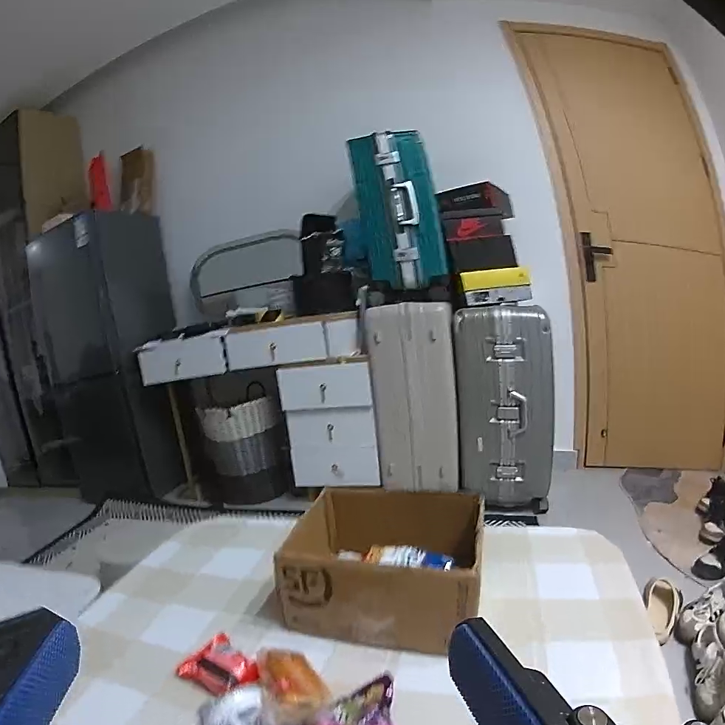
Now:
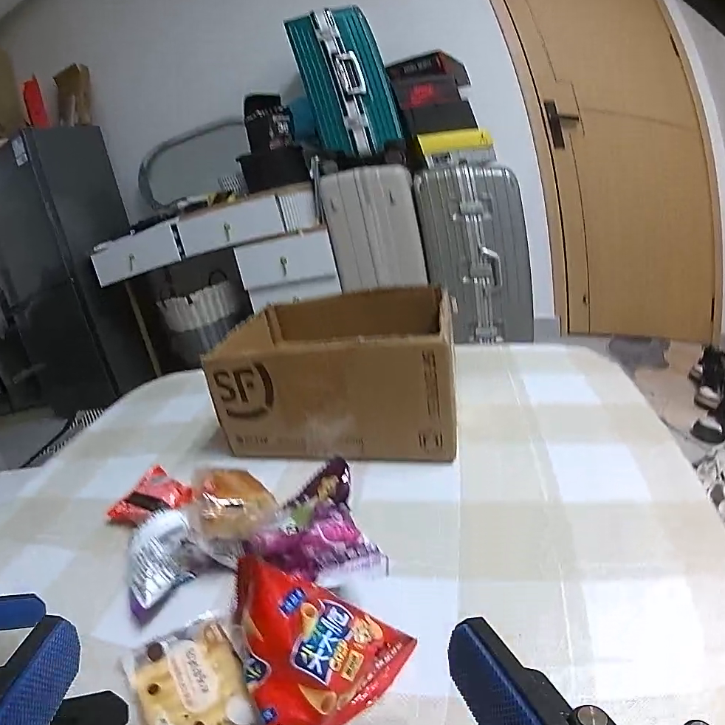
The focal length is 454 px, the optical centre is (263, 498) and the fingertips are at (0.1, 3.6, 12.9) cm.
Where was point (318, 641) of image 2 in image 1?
out of view
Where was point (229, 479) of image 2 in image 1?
[294, 671]
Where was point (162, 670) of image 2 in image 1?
out of view
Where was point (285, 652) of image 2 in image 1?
out of view
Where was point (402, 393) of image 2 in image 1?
[437, 607]
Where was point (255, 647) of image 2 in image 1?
out of view
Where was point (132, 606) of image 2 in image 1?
out of view
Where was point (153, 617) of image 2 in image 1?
out of view
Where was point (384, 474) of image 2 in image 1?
[413, 664]
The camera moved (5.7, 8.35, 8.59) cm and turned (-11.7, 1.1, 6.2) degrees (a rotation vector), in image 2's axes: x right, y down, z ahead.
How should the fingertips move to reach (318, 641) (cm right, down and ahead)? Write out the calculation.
Same point in image 1: out of view, so can't triangulate
Depth ~ 19.8 cm
Right of the camera ~ 2.5 cm
Down from the camera ~ 6.5 cm
Offset = (right, down, depth) - fingertips = (2.5, 6.5, 19.8) - (0.1, 3.6, 12.9) = (2.4, 2.9, 6.9) cm
Between the fingers? no
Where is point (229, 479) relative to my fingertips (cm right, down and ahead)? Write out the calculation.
Same point in image 1: (294, 671)
Lens distortion: too large to triangulate
Depth ~ 33.2 cm
Right of the camera = (x - centre x) * depth / focal length = (229 - 263) * 33.2 / 454 = -2.5 cm
Down from the camera = (y - centre y) * depth / focal length = (479 - 498) * 33.2 / 454 = -1.4 cm
Offset = (right, down, depth) - fingertips = (-2.5, -1.4, 33.2) - (0.1, 3.6, 12.9) = (-2.6, -5.0, 20.3) cm
Between the fingers? no
